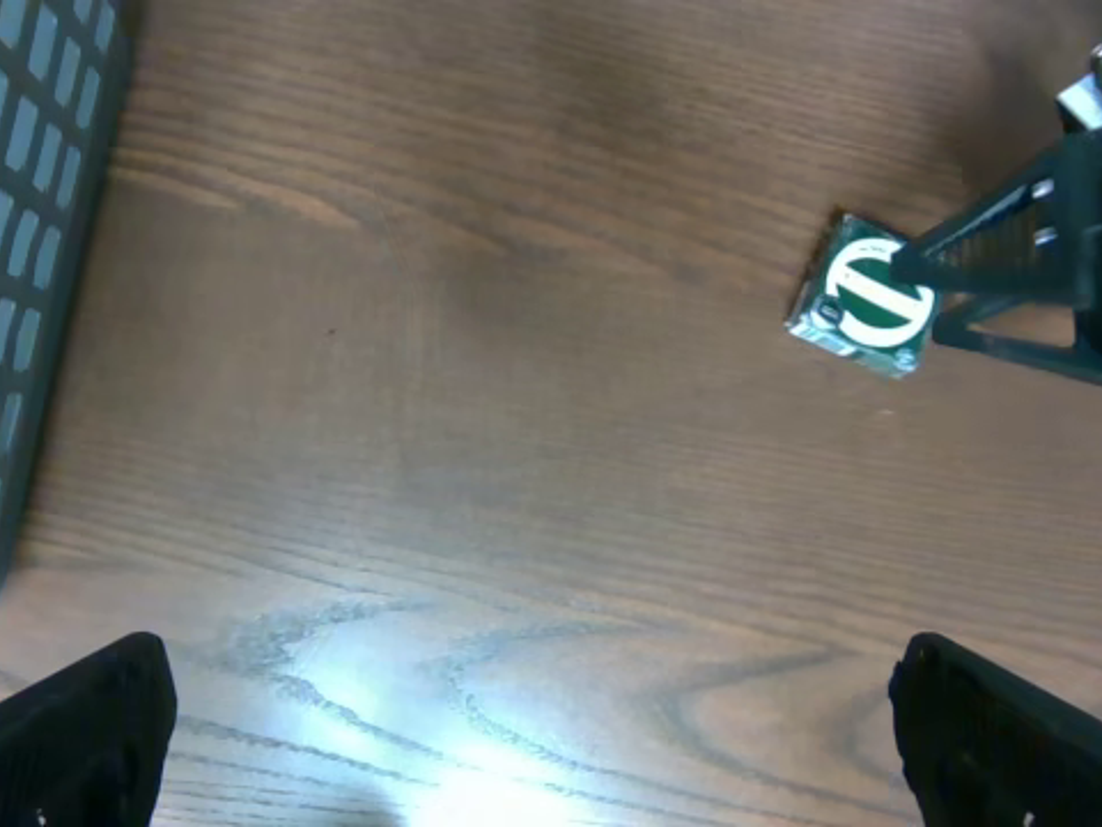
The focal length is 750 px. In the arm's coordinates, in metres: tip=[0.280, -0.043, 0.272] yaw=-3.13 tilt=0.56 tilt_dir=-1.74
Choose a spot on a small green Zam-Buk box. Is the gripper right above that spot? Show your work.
Small green Zam-Buk box: at (866, 313)
Going straight down, the gripper lands at: (461, 532)
Offset right in the picture ≈ 0.200 m
Offset up in the picture ≈ 0.112 m
Picture right, in the arm's axes = (cos(yaw), sin(yaw)) = (cos(-3.13), sin(-3.13)) = (-1.000, -0.012)
Picture up, in the arm's axes = (-sin(yaw), cos(yaw)) = (0.012, -1.000)
Move = offset right × picture right + offset up × picture up = 0.200 × (-1.000, -0.012) + 0.112 × (0.012, -1.000) = (-0.199, -0.114) m
New position = tip + move = (0.280, -0.043) + (-0.199, -0.114) = (0.081, -0.157) m
Length of the move = √((-0.199)² + (-0.114)²) = 0.229 m
Lined up (within 0.02 m)? 0.229 ≥ 0.02, so no
